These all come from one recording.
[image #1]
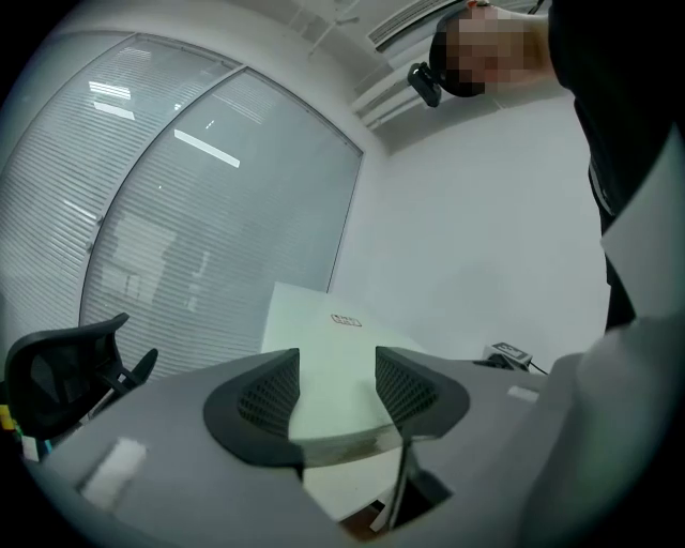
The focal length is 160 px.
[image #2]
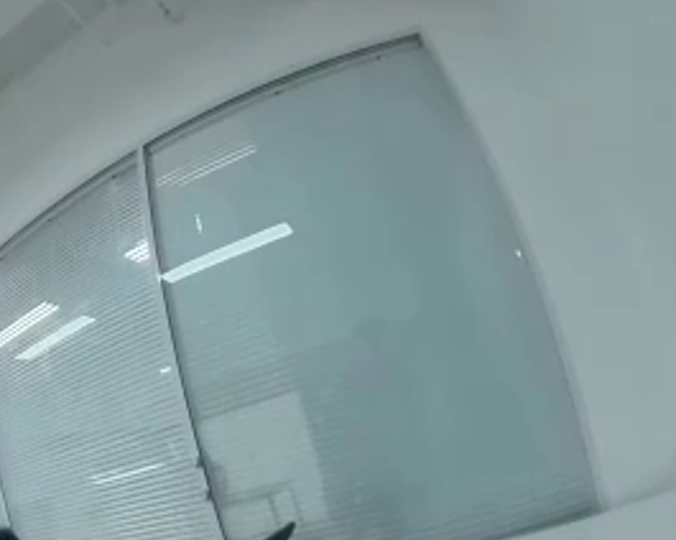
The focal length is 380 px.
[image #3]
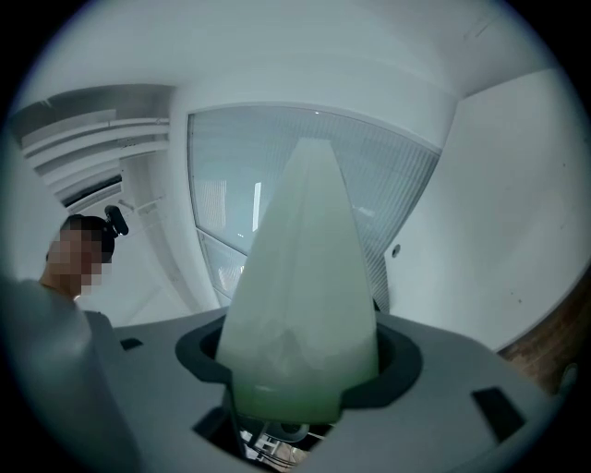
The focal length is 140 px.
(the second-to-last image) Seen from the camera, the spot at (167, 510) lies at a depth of 97.6 cm.
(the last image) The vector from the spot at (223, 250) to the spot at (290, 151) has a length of 109.9 cm.
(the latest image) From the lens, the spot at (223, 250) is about 127.8 cm away.
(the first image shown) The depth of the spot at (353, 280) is 98.8 cm.
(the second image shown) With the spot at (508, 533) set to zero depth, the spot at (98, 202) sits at 65.0 cm.
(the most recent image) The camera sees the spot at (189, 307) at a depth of 267.4 cm.
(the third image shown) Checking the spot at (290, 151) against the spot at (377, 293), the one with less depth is the spot at (290, 151).
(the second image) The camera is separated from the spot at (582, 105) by 110.7 cm.
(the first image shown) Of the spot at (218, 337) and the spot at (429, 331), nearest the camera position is the spot at (218, 337).
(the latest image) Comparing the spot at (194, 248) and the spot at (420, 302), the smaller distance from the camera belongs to the spot at (420, 302).
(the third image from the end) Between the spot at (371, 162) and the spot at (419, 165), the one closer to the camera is the spot at (419, 165).
